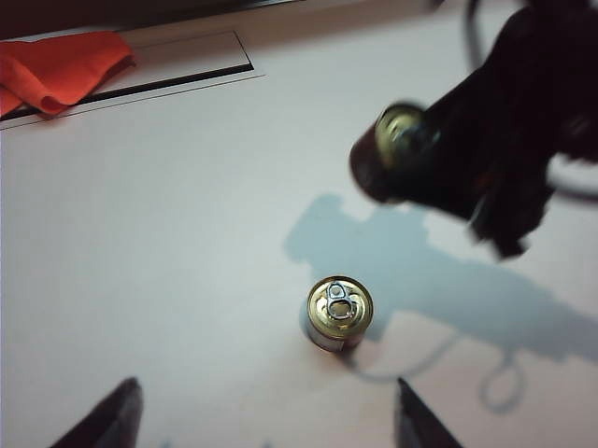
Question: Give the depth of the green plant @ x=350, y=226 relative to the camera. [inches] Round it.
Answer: I'd need a view that shows the green plant, and this one doesn't.

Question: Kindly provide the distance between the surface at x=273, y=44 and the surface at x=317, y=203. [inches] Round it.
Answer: Approximately 11 inches.

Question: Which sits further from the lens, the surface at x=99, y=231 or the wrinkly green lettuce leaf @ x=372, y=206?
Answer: The camera can't see the wrinkly green lettuce leaf from here.

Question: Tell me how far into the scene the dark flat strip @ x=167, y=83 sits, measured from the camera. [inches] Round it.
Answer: Maybe 22 inches.

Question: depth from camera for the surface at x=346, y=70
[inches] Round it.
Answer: Approximately 23 inches.

